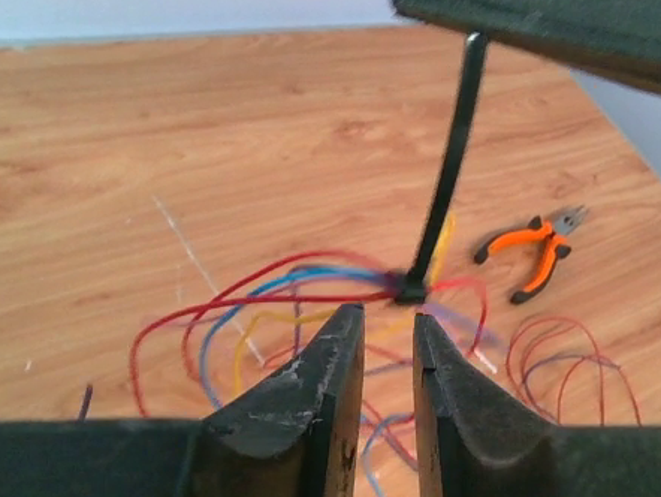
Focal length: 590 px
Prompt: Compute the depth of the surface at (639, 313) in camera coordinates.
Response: Depth: 0.536 m.

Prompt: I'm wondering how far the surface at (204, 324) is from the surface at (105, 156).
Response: ~0.168 m

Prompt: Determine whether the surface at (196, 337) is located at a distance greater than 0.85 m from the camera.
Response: Nope.

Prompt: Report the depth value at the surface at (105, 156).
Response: The surface at (105, 156) sits about 0.484 m away.

